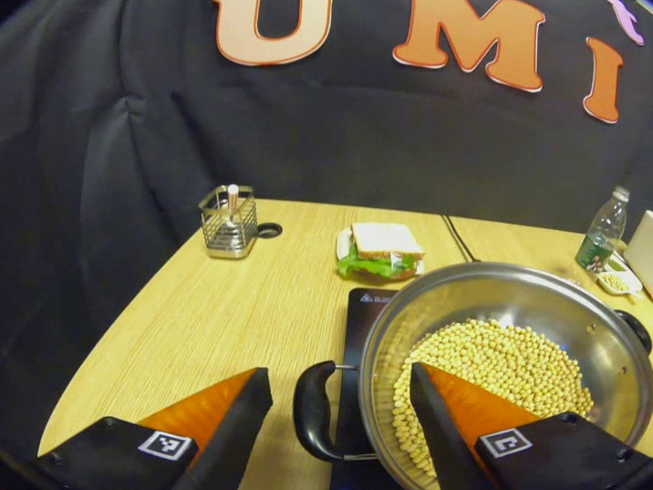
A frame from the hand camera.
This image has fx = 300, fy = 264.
How far is the point at (x=307, y=46) from where the picture was taken?
I'd say 48.3 cm.

how far between the point at (x=285, y=332) and the point at (x=307, y=46)
The distance is about 61.5 cm.

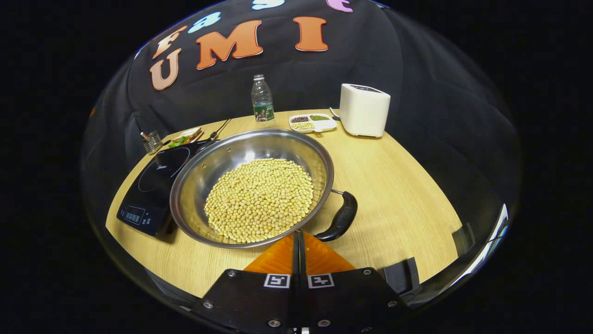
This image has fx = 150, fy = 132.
How far is the point at (x=196, y=174) from where the picture was taken?
I'd say 23.7 cm.

how far between the point at (x=247, y=131) and the point at (x=264, y=202)
The distance is about 17.0 cm.

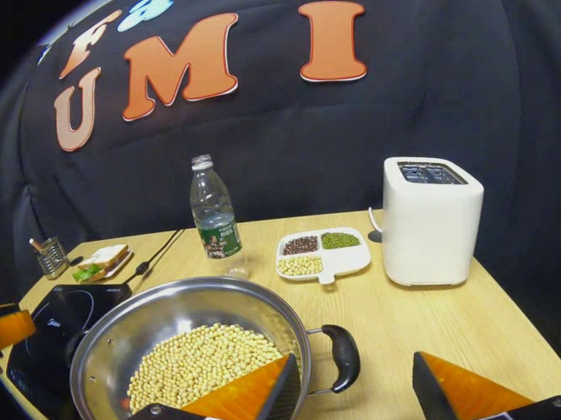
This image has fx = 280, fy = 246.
How far is the point at (x=494, y=107) from where the picture was taken?
I'd say 51.2 cm.

how far between the point at (x=494, y=107) and the point at (x=359, y=81)
The distance is about 37.8 cm.

